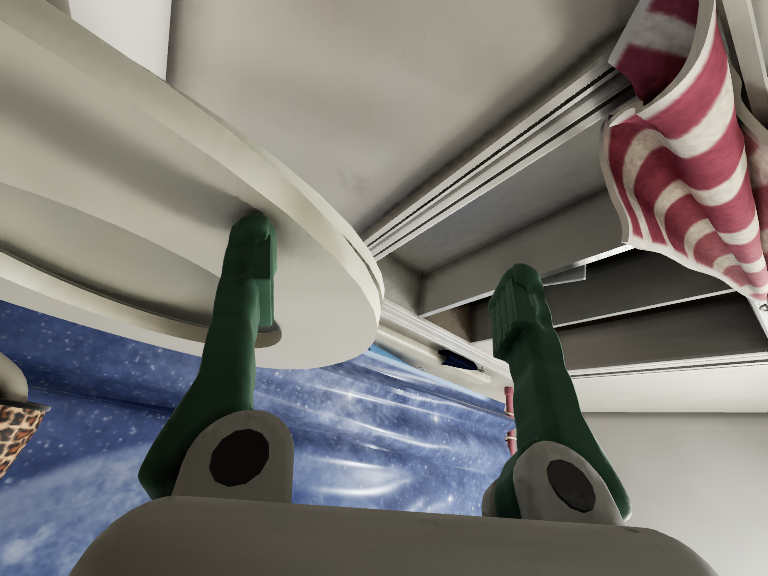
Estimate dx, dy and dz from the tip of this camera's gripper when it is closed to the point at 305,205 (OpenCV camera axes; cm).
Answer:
(-3.7, -2.5, -1.1)

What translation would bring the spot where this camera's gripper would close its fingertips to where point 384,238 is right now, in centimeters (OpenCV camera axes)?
(-0.2, -8.3, 41.2)

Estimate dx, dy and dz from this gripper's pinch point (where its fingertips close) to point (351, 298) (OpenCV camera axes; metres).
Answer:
(-0.022, 0.016, 0.034)

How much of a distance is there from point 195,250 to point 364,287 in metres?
0.09

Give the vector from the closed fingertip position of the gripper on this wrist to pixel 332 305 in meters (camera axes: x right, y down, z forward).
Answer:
(-0.035, 0.021, 0.047)

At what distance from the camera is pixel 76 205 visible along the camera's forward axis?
134 mm

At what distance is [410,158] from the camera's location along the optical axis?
408 mm

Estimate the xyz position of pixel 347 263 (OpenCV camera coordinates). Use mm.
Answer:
(-18, -12, 146)

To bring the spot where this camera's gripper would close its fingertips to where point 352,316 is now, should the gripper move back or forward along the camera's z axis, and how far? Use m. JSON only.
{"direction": "forward", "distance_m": 0.057}

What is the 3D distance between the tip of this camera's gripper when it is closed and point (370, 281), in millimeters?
38

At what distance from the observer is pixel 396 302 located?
797mm

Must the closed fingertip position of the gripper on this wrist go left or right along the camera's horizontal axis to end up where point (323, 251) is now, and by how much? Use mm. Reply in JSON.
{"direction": "left", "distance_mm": 31}

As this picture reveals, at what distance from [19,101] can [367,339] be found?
0.638 ft

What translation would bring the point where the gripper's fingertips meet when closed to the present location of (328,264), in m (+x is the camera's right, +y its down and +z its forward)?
(-0.030, -0.001, 0.007)

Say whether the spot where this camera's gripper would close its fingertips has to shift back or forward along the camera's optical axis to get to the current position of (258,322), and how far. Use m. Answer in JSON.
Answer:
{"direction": "back", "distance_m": 0.036}

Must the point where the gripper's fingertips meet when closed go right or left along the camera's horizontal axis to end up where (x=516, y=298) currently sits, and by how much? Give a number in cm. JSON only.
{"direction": "right", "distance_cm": 4.9}

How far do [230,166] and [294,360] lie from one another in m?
0.26

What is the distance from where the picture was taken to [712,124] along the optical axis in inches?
8.46

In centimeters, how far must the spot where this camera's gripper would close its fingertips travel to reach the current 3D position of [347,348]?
13.9

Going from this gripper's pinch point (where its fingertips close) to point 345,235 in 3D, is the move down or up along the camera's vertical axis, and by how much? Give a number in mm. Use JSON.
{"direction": "up", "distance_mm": 20}
